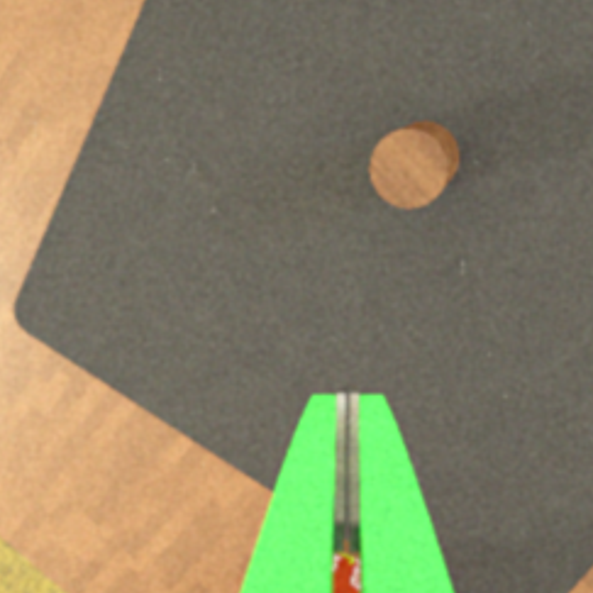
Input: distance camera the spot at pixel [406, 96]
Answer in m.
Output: 0.334 meters
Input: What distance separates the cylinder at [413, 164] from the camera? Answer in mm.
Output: 298 millimeters
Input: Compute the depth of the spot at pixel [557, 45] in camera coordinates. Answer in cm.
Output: 31.3 centimeters
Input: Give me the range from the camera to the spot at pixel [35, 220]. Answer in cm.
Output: 39.8 centimeters
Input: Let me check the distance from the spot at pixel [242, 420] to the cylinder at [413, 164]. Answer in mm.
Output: 158 millimeters
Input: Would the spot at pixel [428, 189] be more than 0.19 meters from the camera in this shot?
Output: Yep
